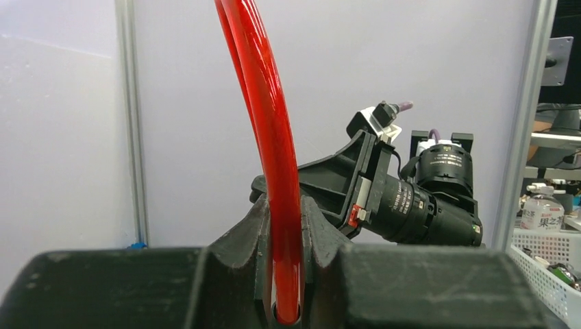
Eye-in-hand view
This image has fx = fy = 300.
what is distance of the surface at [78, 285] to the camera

1.3 in.

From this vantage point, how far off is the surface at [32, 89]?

24.0 in.

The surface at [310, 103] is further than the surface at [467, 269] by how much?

28.9 in.

